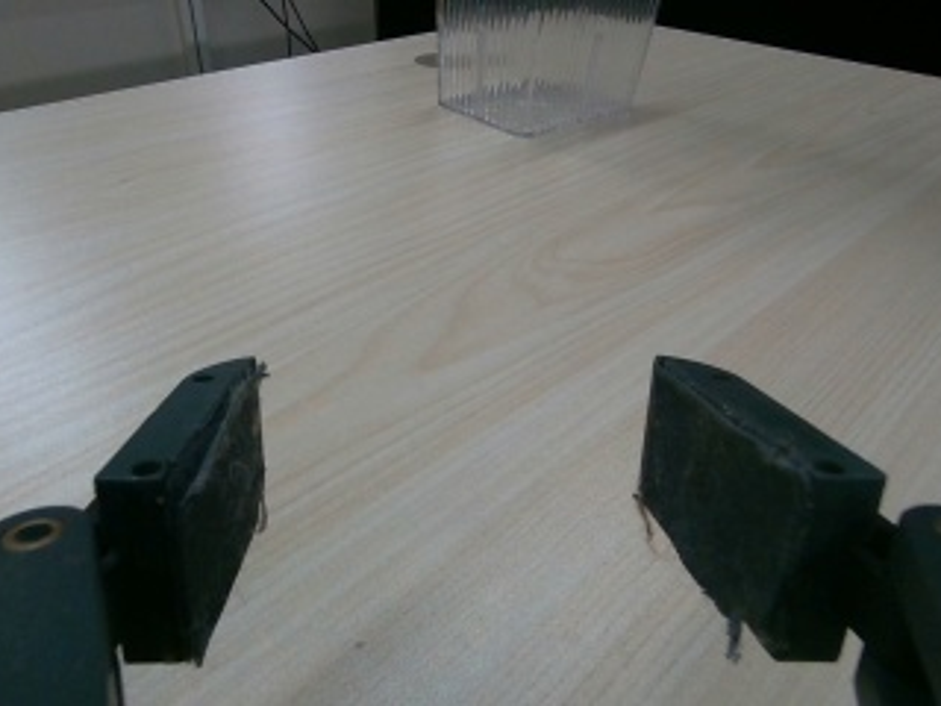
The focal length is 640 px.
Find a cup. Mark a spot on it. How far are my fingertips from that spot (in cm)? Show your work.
Where the fingertips would meet: pixel (457, 395), depth ≈ 11.4 cm
Cup: pixel (545, 57), depth ≈ 34.0 cm
Ahead = object depth − fingertip depth = 34.0 − 11.4 = 22.6 cm
Right of the fingertips ≈ 6.6 cm
Down from the fingertips ≈ -16.6 cm
Straight-line distance = √(ahead² + right² + down²) = √(22.6² + 6.6² + (-16.6)²) = 28.8 cm
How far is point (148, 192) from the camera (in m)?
0.299
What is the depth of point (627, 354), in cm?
21.0
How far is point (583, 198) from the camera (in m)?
0.307
